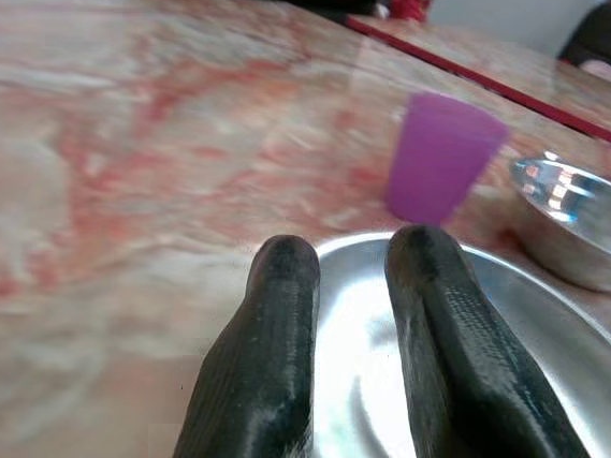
the cup depth value	27.5 cm.
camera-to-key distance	Not in this picture.
